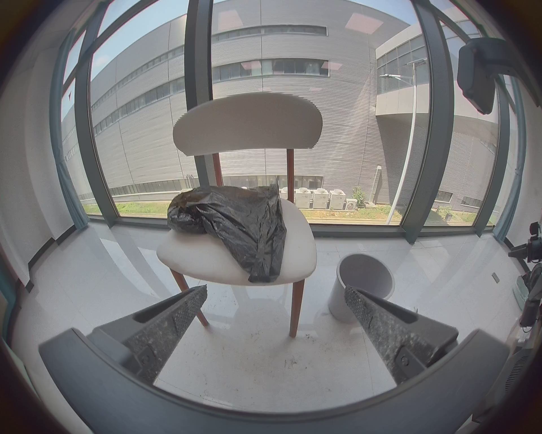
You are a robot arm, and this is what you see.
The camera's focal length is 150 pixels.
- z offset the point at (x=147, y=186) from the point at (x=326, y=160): 186 mm.
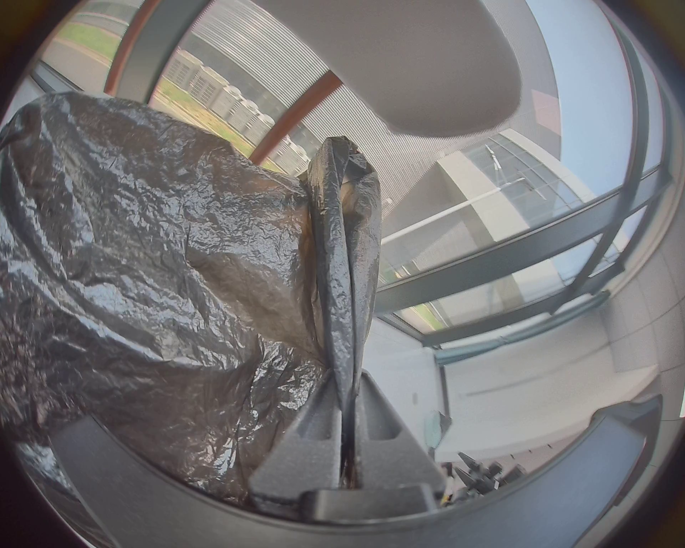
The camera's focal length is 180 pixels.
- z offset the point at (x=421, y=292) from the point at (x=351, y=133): 543 mm.
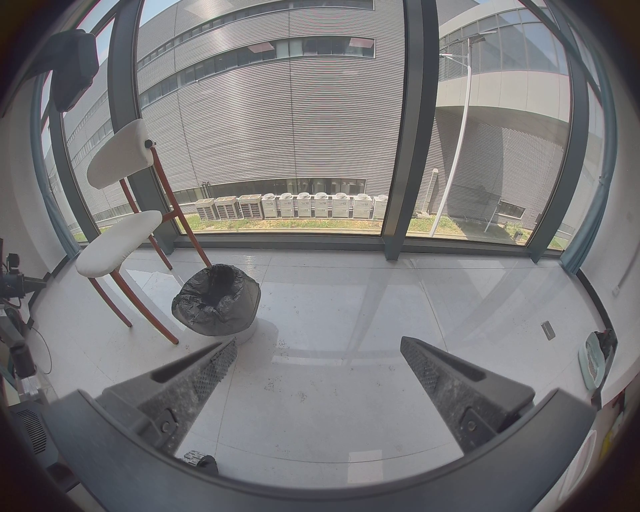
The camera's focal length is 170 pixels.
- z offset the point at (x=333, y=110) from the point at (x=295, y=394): 162 mm.
